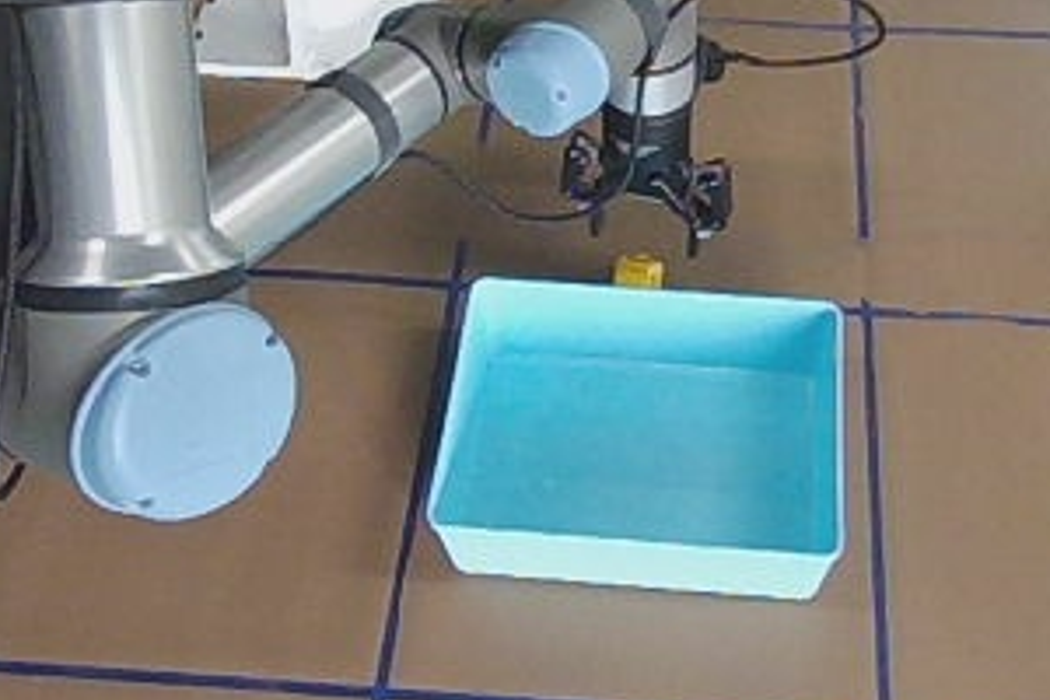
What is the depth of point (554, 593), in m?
1.07
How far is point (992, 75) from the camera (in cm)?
142.4
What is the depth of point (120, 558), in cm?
109.0
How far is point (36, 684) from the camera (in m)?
1.03
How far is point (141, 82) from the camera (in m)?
0.63
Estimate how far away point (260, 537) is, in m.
1.10
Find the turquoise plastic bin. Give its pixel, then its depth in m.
(659, 439), 1.149 m
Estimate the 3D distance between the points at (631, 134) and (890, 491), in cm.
38.3
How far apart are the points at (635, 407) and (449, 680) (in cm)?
29.1
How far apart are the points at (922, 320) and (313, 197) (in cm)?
61.1
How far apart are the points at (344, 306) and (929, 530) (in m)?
0.58
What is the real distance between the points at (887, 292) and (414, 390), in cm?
46.1
